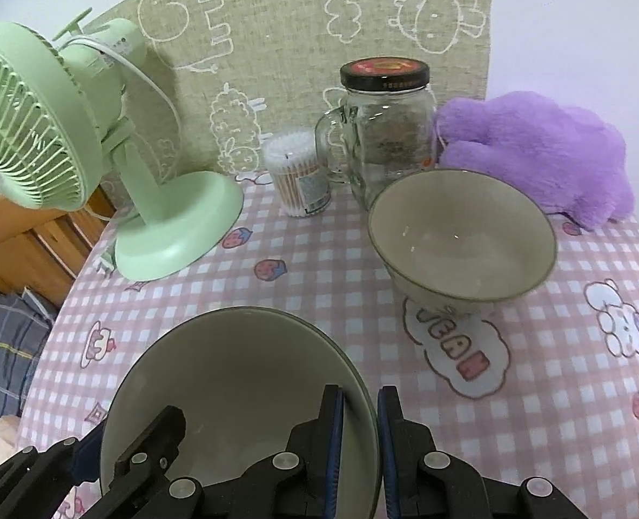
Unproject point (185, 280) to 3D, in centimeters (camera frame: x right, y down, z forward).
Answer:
(-13.0, 1.6, 30.5)

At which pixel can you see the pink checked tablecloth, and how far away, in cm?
[577,375], 17.4 cm

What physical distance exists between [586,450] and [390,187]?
9.09 inches

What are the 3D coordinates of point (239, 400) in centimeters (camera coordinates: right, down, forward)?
(-3.8, 6.3, 14.0)

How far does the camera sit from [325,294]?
262 millimetres

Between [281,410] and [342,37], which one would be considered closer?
[281,410]

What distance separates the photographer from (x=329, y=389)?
0.10 meters

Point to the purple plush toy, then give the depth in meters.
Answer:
[539, 148], 0.245 meters

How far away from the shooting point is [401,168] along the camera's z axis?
0.27 meters

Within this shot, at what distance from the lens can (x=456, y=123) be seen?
11.50 inches

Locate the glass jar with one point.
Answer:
(388, 132)

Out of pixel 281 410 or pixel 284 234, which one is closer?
pixel 281 410

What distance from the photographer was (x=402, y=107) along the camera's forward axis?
0.24 m

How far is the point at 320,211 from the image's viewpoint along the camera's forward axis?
0.33m

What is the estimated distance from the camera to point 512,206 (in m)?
0.21

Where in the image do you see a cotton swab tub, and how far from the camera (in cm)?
(301, 175), 29.9 cm

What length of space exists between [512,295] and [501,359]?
69 mm

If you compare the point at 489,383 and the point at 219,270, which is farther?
the point at 219,270

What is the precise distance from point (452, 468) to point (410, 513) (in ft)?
0.05

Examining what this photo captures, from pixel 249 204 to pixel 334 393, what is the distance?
0.978 feet

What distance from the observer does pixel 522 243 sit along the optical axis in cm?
20.0
